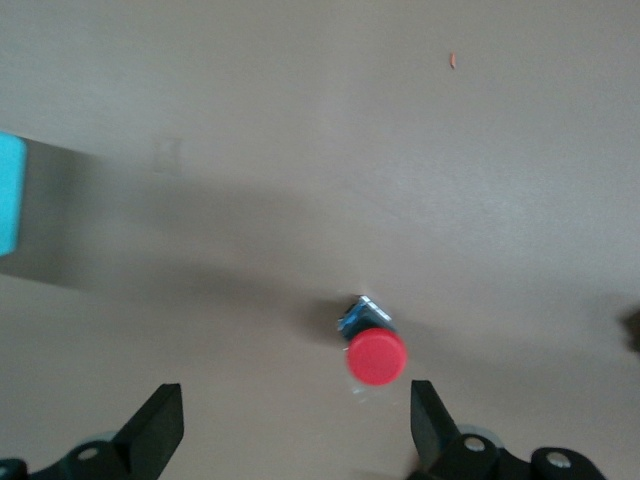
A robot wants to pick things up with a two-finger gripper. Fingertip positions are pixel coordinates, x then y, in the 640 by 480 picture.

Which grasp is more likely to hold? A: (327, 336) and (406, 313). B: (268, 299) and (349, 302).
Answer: A

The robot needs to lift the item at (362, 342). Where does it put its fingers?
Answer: [[331, 352], [411, 328]]

